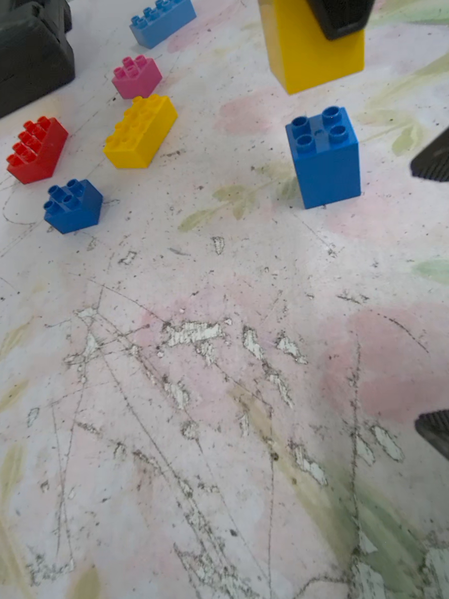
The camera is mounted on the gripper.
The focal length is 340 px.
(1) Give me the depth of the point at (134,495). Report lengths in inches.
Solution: 6.5
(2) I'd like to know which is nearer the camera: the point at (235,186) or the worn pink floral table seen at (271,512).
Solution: worn pink floral table seen at (271,512)
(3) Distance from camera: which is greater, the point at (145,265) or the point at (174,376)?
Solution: point at (145,265)
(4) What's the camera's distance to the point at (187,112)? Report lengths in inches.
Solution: 11.9
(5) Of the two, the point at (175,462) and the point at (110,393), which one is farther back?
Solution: point at (110,393)
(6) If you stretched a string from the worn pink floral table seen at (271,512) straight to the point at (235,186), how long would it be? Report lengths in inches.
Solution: 7.6
